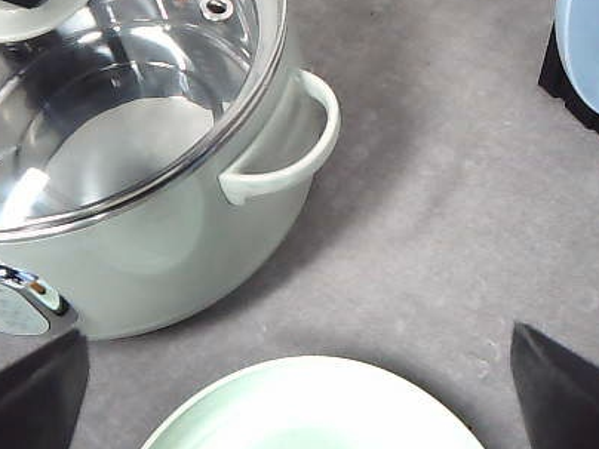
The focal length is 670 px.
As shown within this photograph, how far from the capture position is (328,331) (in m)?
0.389

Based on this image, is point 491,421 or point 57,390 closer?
point 57,390

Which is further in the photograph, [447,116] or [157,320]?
[447,116]

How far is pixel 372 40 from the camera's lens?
496 mm

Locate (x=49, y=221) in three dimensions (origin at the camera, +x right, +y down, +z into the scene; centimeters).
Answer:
(-10.5, -0.1, 28.2)

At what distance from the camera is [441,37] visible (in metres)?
0.490

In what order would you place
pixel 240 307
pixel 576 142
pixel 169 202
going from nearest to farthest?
pixel 169 202
pixel 240 307
pixel 576 142

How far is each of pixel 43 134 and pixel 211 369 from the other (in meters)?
0.195

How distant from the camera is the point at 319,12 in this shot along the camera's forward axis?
0.518 meters

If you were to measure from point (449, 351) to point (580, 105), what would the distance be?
0.609 ft

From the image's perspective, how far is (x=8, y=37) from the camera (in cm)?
30.1

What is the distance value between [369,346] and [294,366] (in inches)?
1.95

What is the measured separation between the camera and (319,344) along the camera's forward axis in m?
0.386

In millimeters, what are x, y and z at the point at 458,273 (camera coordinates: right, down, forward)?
(94, 29, 396)

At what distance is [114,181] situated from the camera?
0.418m

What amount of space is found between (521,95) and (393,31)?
0.108 m

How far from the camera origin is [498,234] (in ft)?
1.329

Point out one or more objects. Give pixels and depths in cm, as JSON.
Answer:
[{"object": "green plate", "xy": [303, 443], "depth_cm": 35.5}]
